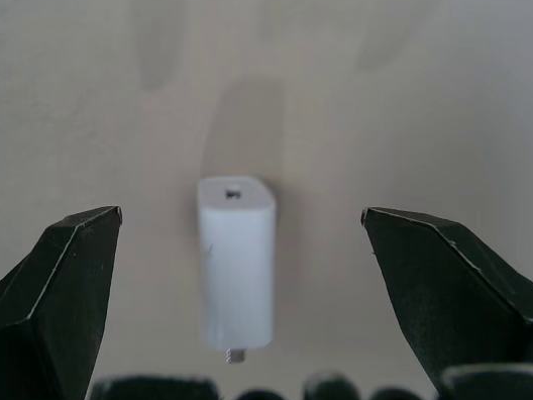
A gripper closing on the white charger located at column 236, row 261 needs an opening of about 0.025 meters.
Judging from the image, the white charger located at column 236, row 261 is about 0.063 meters long.
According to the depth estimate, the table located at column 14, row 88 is 0.141 meters from the camera.
